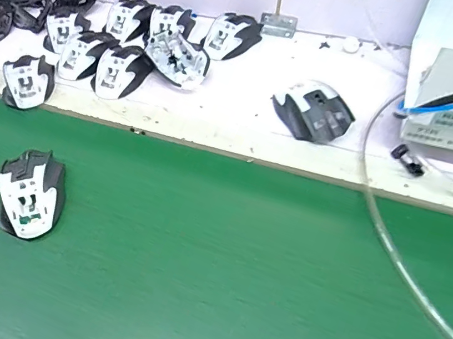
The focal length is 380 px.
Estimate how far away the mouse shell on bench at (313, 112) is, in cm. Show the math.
Edge pixels: (293, 84), (334, 139)
Physical size ≈ 8.9 cm
Size in the image = √((334 − 293)² + (139 − 84)²) = 69 px
Distance = focal length × physical size ÷ size in the image = 380 × 8.9 ÷ 69 = 49.0 cm
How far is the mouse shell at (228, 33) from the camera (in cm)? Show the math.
Edge pixels: (202, 40), (261, 39)
Physical size ≈ 9.5 cm
Size in the image = √((261 − 202)² + (40 − 39)²) = 59 px
Distance = focal length × physical size ÷ size in the image = 380 × 9.5 ÷ 59 = 61.2 cm
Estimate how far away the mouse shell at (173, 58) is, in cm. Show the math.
Edge pixels: (150, 37), (202, 82)
Physical size ≈ 10.5 cm
Size in the image = √((202 − 150)² + (82 − 37)²) = 69 px
Distance = focal length × physical size ÷ size in the image = 380 × 10.5 ÷ 69 = 57.8 cm
